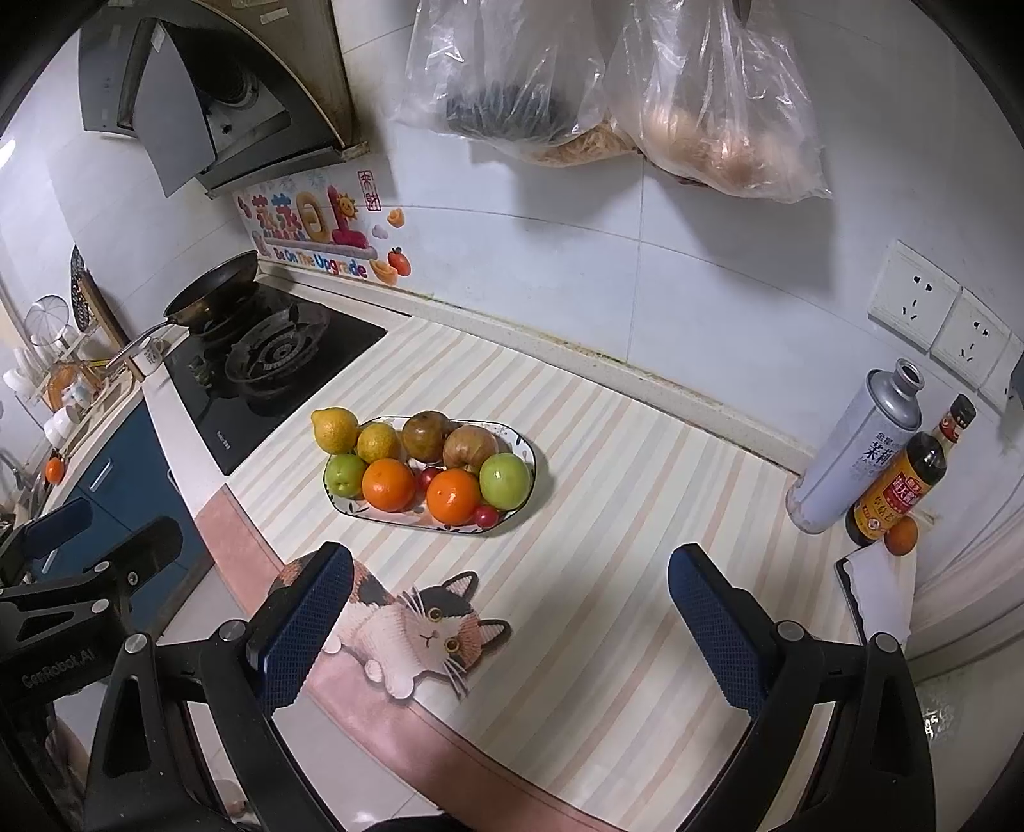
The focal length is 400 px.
Q1. What's the distance from my viewpoint to the grey can at (844, 454)? (Unit: centimetres)
A1. 30.0

Q2. Not the length, the width: how wide is the small orange fruit at (389, 484)? (Unit: centimetres)
A2. 6.5

Q3. Please tell me the depth of the fruit plate at (510, 440) as seen from the camera. (Unit: centimetres)
A3. 50.0

Q4. What's the 3D distance the small orange fruit at (389, 484) to the grey can at (844, 454)? (Unit: centimetres)
A4. 50.5

